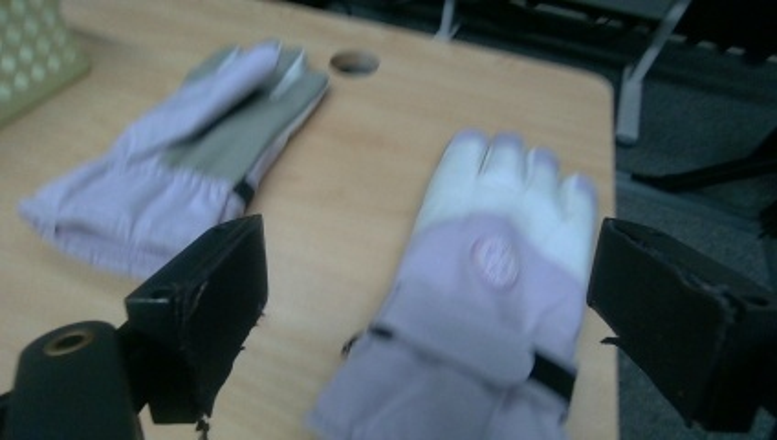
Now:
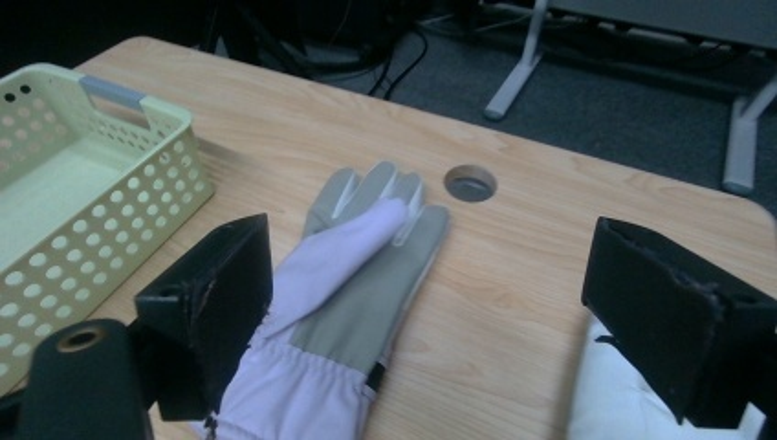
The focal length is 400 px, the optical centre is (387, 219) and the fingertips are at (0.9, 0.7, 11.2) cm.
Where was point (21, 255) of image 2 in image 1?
out of view
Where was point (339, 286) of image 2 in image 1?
[209, 122]
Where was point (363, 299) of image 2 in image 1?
[234, 135]
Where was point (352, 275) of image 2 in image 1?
[224, 115]
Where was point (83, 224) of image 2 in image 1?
out of view
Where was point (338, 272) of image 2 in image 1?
[206, 106]
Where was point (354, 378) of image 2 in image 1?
[220, 187]
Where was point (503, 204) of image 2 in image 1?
[383, 78]
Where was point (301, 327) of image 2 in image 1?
[169, 154]
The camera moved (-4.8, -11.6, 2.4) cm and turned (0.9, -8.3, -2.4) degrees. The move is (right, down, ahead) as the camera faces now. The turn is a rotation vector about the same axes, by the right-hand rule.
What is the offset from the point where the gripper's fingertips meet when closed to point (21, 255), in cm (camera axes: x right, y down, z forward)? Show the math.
Same point in image 1: out of view, so can't triangulate
Depth by eye ≈ 23.7 cm
Right of the camera ≈ -22.0 cm
Down from the camera ≈ 2.2 cm
Offset = (right, down, depth) − fingertips = (-22.0, 2.2, 23.7) − (0.9, 0.7, 11.2) = (-22.9, 1.5, 12.5) cm
Between the fingers? no
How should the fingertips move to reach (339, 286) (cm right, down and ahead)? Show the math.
Same point in image 1: (209, 122)
Lens distortion: small
Without the rotation = (209, 122) rotated by (-0.9, 8.3, 2.4) degrees = (279, 128)
Shift in y = 128 − 286 = -158 px
Pixels from centre = 128 − 219 = -91 px
Depth = (focal length × move down − pixels from centre × move ahead) / shift = (400 × (-11.6) − (-91) × 2.4) / (-158) = (-4640 − (-218.4)) / (-158) = -4421.6 / (-158) = 28.0 cm
Right of the camera = (x − centre x) × depth / focal length = (339 − 387) × 28.0 / 400 = -3.4 cm
Down from the camera = (y − centre y) × depth / focal length = (286 − 219) × 28.0 / 400 = 4.7 cm
Offset = (right, down, depth) − fingertips = (-3.4, 4.7, 28.0) − (0.9, 0.7, 11.2) = (-4.3, 4.0, 16.8) cm
Between the fingers? no
